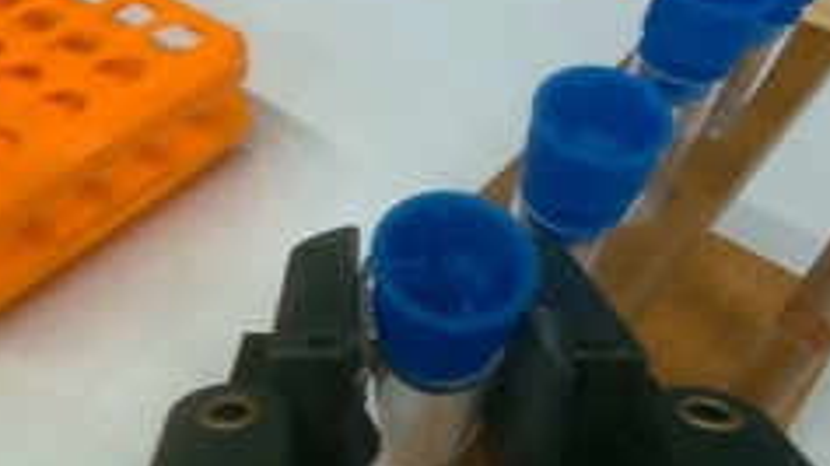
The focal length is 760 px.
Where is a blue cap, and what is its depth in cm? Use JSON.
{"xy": [457, 264], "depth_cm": 8.6}
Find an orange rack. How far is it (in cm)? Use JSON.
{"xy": [64, 75], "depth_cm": 22.9}
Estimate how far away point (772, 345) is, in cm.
13.5
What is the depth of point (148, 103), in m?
0.221
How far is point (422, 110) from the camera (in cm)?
29.0
